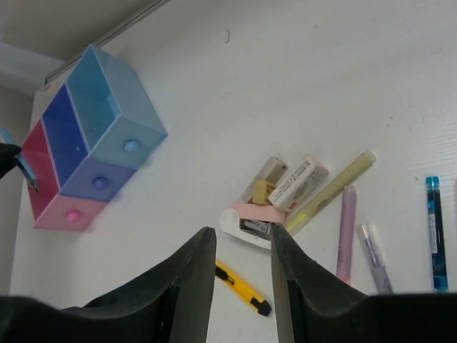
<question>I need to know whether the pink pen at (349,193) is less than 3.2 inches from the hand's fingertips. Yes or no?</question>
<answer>no</answer>
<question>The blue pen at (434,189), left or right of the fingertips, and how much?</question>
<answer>right 5.7 inches</answer>
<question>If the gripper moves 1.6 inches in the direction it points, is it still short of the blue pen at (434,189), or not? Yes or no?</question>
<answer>yes</answer>
